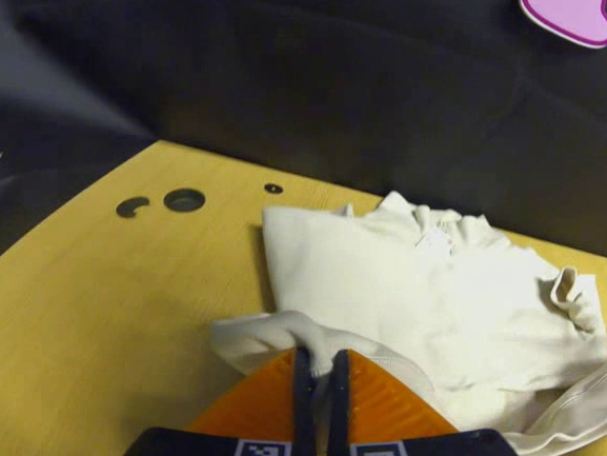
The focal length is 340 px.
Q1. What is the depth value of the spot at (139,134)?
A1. 0.492 metres

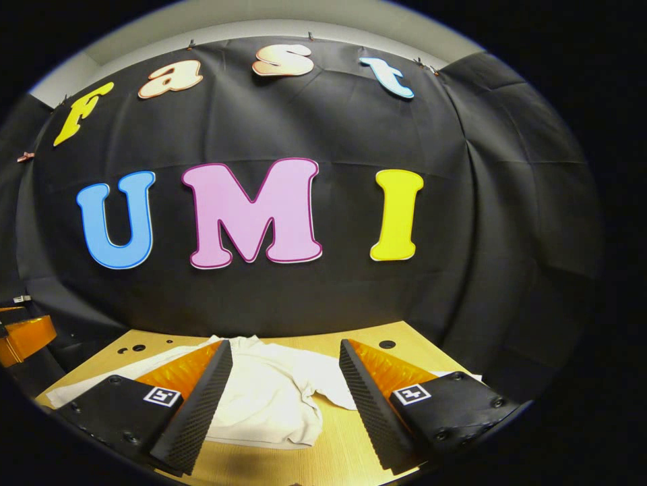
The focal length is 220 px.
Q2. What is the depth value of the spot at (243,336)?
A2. 0.603 metres

